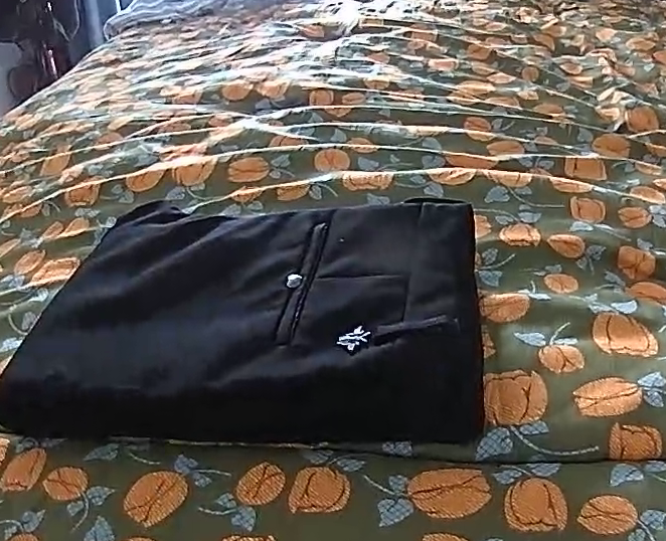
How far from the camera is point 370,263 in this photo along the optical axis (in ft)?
1.36

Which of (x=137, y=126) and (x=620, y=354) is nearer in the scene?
(x=620, y=354)

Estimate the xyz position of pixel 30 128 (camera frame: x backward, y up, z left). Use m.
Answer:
(-0.920, 0.253, 0.500)

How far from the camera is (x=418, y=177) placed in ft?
1.89

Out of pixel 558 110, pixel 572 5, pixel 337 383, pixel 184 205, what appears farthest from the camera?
pixel 572 5

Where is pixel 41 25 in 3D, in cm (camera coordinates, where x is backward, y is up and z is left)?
(-222.5, 104.9, 122.3)

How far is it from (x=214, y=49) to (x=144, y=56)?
6.80 inches

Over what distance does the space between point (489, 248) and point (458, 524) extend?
265 millimetres

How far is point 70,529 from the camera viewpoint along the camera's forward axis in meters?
0.30

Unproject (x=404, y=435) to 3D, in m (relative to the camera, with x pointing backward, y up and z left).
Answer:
(-0.329, -0.090, -0.039)

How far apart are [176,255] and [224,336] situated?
0.370 ft

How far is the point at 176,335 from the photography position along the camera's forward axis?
1.269 ft

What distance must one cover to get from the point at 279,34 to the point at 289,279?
32.54 inches

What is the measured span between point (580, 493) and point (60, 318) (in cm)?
36.9

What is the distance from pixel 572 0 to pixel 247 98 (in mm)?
889

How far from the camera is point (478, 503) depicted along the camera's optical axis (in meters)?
0.30

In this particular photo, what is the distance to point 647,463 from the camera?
31.0 centimetres

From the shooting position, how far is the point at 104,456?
0.35 m

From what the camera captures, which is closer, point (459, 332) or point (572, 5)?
point (459, 332)

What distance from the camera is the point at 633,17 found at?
47.58 inches

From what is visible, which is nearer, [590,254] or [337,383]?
[337,383]

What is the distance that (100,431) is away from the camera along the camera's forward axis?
35.6cm

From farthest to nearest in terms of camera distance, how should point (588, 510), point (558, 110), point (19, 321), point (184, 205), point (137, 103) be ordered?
point (137, 103) → point (558, 110) → point (184, 205) → point (19, 321) → point (588, 510)
